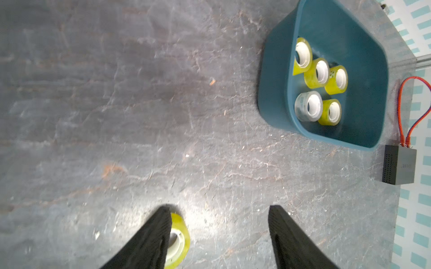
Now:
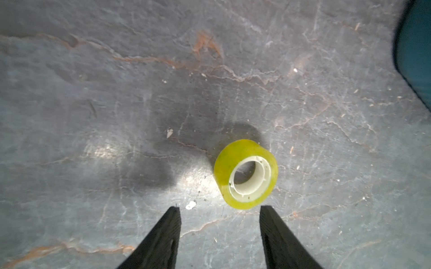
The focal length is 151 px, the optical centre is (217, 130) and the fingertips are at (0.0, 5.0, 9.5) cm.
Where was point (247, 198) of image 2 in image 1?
[170, 261]
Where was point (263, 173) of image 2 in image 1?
[179, 238]
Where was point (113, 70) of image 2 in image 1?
[43, 212]
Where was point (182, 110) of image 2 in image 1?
[103, 216]
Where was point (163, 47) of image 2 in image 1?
[79, 184]
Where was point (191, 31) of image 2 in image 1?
[98, 166]
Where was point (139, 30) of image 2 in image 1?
[59, 181]
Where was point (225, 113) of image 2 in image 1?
[139, 204]
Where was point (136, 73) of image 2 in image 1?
[62, 207]
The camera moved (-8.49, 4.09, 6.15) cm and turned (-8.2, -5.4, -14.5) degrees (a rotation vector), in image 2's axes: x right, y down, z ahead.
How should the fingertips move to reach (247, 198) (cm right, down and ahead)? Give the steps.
In image 1: (170, 261)
Lens distortion: small
Without the rotation = (170, 261) rotated by (8.2, 5.4, 14.5) degrees = (164, 212)
Disparity in x = 164 - 247 = -83 px
Pixels from centre = 164 - 217 = -53 px
Depth = (focal length * move right - pixels from centre * move ahead) / disparity = (151 * (-8.49) - (-53) * 6.15) / (-83) = (-1281.99 - (-325.95)) / (-83) = -956.04 / (-83) = 11.5 cm
Right of the camera ~ 2.3 cm
Down from the camera ~ 4.9 cm
From the fingertips = (right, down, depth) - fingertips = (2.3, 4.9, 11.5) - (0.0, 5.0, 9.5) = (2.3, -0.1, 2.0) cm
If I closed now, would that point be between the fingertips? no
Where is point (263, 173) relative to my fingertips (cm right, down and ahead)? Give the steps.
In image 1: (179, 238)
Lens distortion: small
Without the rotation = (179, 238) rotated by (8.2, 5.4, 14.5) degrees = (176, 197)
Disparity in x = 176 - 263 = -87 px
Pixels from centre = 176 - 217 = -41 px
Depth = (focal length * move right - pixels from centre * move ahead) / disparity = (151 * (-8.49) - (-41) * 6.15) / (-87) = (-1281.99 - (-252.15)) / (-87) = -1029.84 / (-87) = 11.8 cm
Right of the camera ~ 3.6 cm
Down from the camera ~ 3.1 cm
From the fingertips = (right, down, depth) - fingertips = (3.6, 3.1, 11.8) - (0.0, 5.0, 9.5) = (3.6, -1.9, 2.3) cm
If I closed now, would that point be between the fingertips? no
